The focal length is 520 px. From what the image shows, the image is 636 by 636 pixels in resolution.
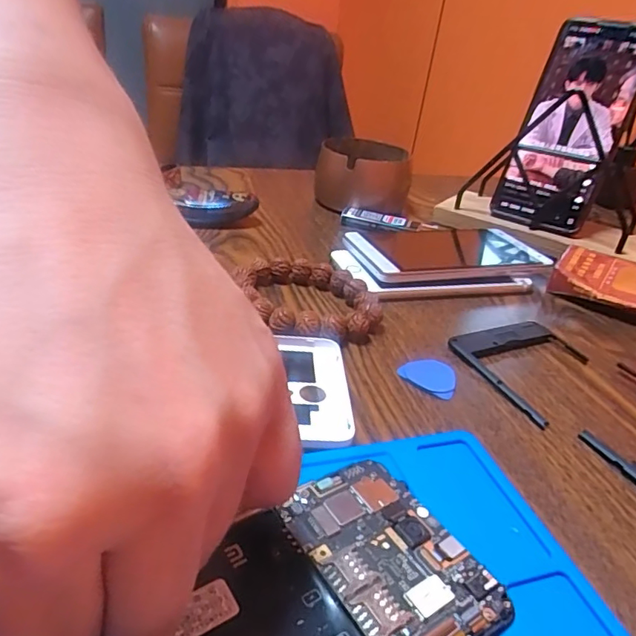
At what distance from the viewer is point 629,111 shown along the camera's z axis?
41.8 centimetres

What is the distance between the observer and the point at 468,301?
1.158 feet

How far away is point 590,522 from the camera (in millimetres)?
203

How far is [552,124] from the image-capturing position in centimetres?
43.8

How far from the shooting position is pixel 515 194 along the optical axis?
0.455 meters

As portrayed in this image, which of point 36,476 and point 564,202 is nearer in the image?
point 36,476

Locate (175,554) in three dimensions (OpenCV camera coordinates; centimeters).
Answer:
(-2.8, 4.7, 10.2)

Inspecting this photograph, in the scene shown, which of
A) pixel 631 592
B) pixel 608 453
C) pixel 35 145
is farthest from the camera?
pixel 608 453

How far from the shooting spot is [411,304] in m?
0.338

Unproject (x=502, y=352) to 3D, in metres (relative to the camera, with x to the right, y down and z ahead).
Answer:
(0.104, 0.020, 0.299)

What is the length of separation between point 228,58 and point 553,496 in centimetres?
103.4

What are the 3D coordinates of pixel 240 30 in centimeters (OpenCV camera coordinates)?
(-15.1, -56.1, 103.2)

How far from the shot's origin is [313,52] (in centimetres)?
103.2

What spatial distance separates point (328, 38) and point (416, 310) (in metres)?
0.890

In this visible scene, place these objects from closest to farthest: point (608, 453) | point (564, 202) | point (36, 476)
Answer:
1. point (36, 476)
2. point (608, 453)
3. point (564, 202)

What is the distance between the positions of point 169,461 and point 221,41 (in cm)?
110.5

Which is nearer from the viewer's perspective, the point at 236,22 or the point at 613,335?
the point at 613,335

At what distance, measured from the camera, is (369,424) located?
23.7 cm

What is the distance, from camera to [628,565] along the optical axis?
0.188 m

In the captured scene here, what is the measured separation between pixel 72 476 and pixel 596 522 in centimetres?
19.8

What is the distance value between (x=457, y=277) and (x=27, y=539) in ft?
1.033

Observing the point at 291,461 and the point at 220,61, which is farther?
the point at 220,61

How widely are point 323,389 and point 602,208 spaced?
1.537 ft
